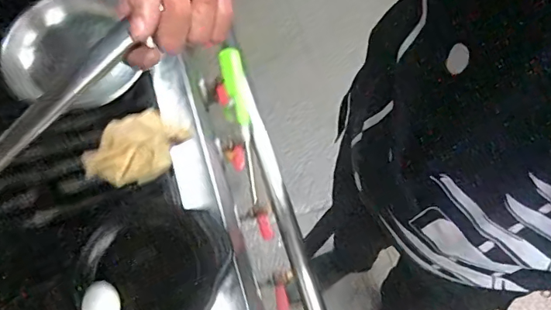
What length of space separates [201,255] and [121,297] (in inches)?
4.24

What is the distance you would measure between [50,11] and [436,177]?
0.645 meters

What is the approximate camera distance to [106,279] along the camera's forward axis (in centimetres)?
58.7

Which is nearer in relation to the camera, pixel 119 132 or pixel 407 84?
pixel 407 84

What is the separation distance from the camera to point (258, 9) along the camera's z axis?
0.755 meters

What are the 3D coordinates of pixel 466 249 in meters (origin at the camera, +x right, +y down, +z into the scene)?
(0.152, 0.075, 0.359)

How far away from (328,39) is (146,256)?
439 millimetres

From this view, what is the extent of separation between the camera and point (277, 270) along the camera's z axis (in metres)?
0.676

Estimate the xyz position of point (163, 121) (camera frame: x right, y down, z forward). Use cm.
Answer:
(-15.7, -4.5, 68.6)

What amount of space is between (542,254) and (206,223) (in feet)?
1.369

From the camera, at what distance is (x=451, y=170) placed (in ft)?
1.099

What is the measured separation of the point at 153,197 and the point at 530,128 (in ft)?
1.628

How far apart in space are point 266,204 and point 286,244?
0.071m

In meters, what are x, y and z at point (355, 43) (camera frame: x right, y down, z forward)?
(0.132, -0.180, 0.781)

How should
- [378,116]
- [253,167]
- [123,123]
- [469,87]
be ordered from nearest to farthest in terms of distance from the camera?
[469,87] < [378,116] < [123,123] < [253,167]

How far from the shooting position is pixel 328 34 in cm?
77.8

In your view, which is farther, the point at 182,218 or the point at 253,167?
the point at 253,167

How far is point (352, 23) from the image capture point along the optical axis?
0.779 m

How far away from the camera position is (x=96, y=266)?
591mm

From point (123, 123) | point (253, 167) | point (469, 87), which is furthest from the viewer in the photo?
point (253, 167)

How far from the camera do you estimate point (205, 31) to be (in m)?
0.395

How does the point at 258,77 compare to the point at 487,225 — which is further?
the point at 258,77

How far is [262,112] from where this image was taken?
77.0 centimetres
